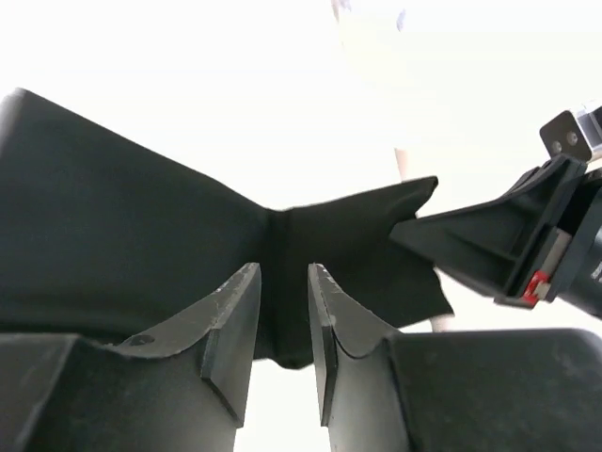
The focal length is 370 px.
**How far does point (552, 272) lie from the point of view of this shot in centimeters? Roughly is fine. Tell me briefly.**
Somewhere near 21 centimetres.

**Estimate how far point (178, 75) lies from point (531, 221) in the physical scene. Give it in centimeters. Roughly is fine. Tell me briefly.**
Estimated: 31 centimetres.

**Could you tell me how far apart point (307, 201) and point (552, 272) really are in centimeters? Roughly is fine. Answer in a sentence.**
My estimate is 29 centimetres.

